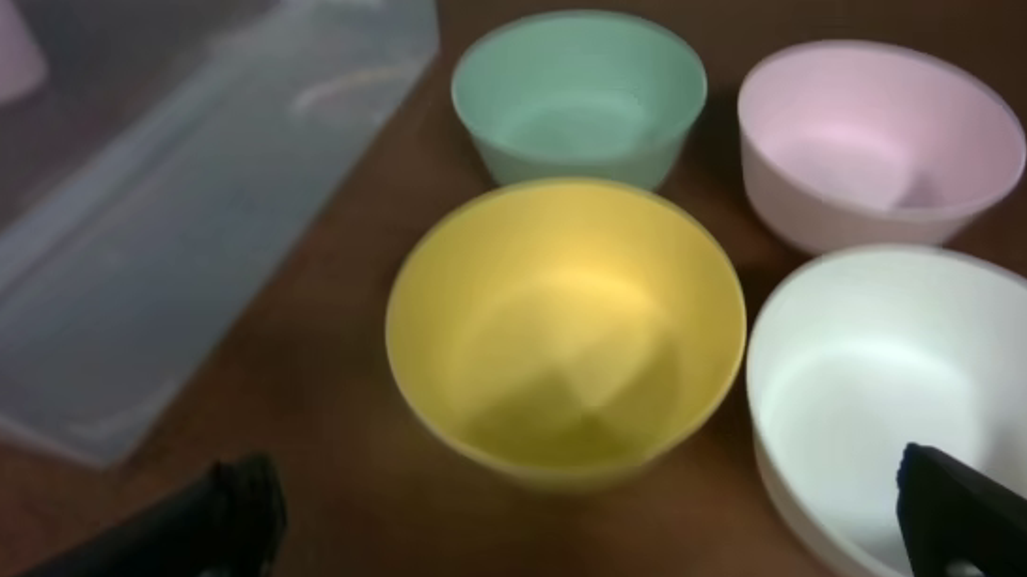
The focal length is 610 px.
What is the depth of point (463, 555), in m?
0.203
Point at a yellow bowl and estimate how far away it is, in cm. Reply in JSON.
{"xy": [567, 318], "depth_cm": 26.1}
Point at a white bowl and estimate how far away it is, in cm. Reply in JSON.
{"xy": [916, 348], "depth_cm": 23.9}
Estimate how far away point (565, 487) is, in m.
0.195
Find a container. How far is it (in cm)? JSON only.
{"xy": [164, 166], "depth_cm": 21.0}
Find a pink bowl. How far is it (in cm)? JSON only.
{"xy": [884, 151], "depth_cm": 31.8}
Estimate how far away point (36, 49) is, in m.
0.346
